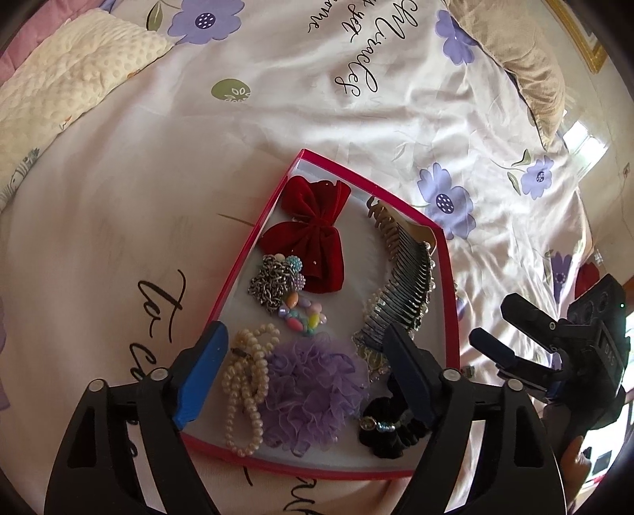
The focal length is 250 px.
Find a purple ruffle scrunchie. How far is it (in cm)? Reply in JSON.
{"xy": [313, 388], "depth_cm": 12.9}
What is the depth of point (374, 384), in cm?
16.5
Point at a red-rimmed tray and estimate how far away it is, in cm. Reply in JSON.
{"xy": [254, 234], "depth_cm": 17.3}
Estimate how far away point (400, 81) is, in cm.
32.6
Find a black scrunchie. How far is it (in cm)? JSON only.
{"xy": [388, 437], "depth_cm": 13.4}
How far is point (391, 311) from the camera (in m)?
0.181
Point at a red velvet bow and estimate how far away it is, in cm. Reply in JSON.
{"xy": [313, 238], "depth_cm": 20.3}
